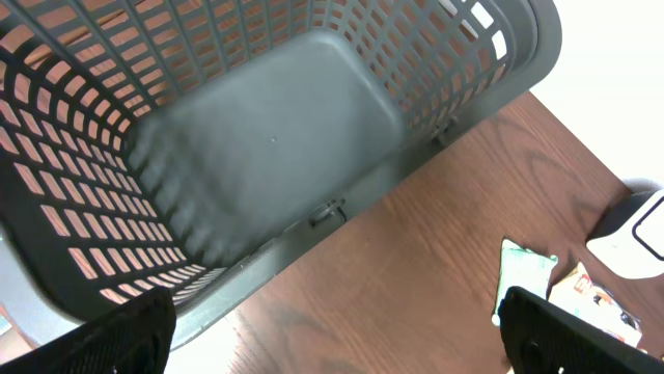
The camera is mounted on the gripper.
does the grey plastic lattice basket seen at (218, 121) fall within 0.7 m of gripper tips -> Yes
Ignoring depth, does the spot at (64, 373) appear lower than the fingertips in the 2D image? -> Yes
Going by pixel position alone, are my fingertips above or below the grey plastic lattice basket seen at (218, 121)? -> Below
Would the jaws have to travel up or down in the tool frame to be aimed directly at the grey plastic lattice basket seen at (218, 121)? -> Down
